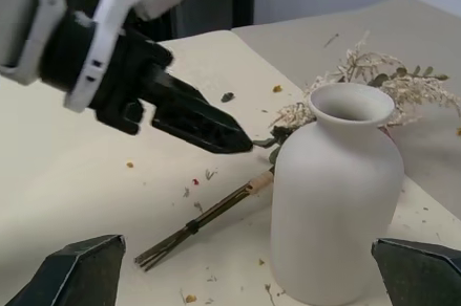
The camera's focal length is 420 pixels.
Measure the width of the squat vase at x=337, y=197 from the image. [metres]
0.07 m

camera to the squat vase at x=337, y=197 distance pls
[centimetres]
23 cm

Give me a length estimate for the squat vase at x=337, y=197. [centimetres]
15 cm

